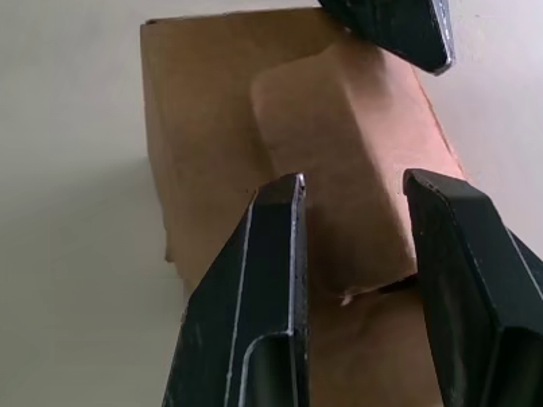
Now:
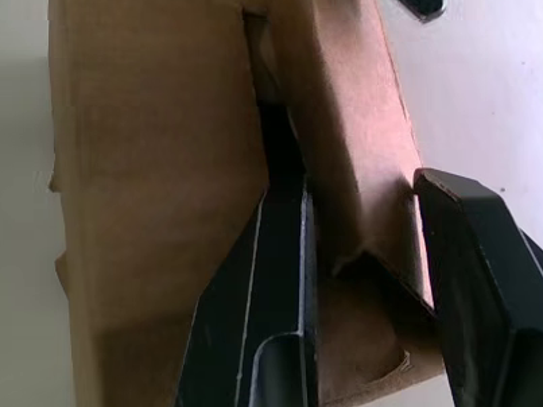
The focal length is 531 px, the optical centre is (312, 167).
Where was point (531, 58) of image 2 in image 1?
out of view
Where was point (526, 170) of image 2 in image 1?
out of view
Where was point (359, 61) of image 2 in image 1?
[393, 113]
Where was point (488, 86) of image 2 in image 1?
out of view
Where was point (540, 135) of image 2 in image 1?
out of view
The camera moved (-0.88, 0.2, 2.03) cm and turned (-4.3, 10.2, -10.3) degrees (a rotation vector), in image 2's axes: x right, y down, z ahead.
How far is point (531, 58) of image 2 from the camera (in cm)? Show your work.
Match in image 1: out of view, so can't triangulate
Depth ≈ 24.3 cm
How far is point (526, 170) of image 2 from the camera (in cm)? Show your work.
Match in image 1: out of view, so can't triangulate
Depth ≈ 21.6 cm
